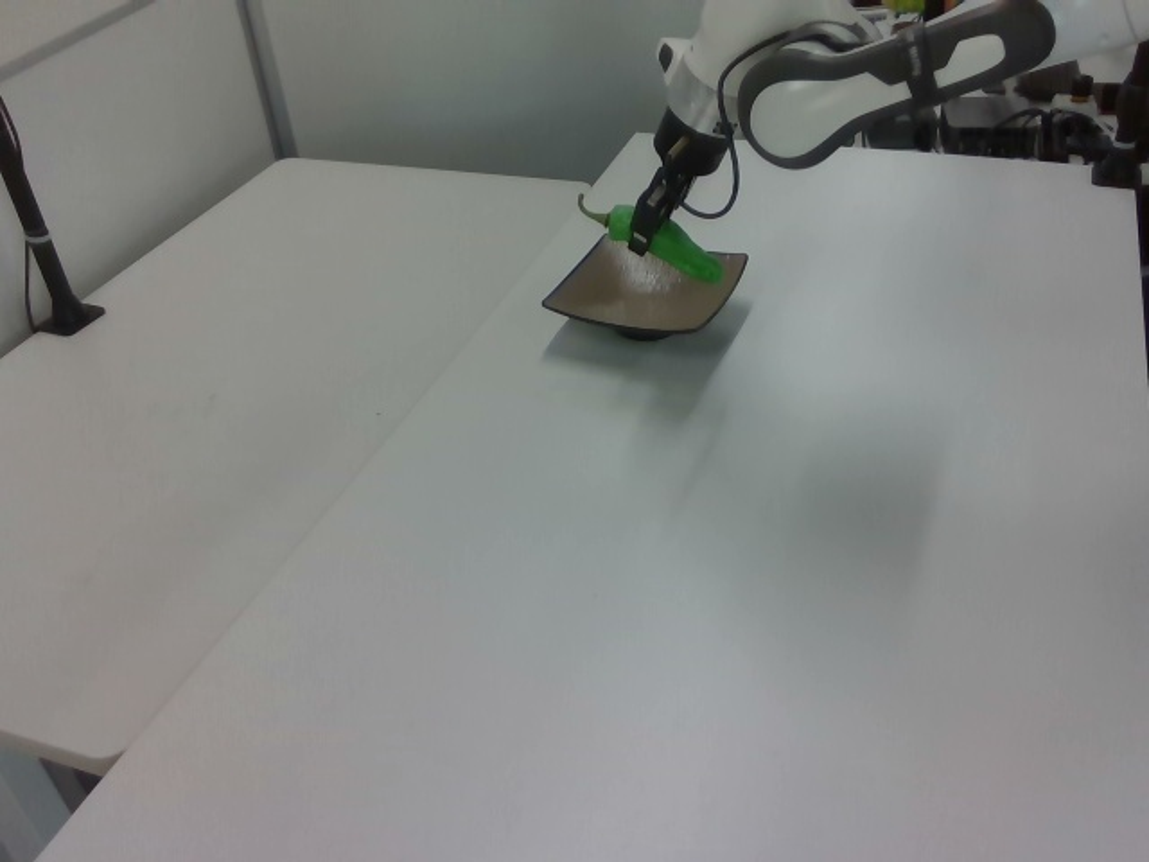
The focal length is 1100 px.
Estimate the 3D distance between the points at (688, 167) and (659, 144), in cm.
3.9
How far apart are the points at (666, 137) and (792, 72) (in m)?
0.210
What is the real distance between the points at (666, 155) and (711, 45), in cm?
13.0
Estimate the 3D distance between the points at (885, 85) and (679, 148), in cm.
25.9
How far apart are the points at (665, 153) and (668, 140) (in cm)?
1.4
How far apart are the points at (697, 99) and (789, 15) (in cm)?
11.7
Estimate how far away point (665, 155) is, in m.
1.124
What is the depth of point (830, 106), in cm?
92.1
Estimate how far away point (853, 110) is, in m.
0.918
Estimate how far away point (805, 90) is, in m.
0.921
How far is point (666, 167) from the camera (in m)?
1.130
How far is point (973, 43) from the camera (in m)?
0.860
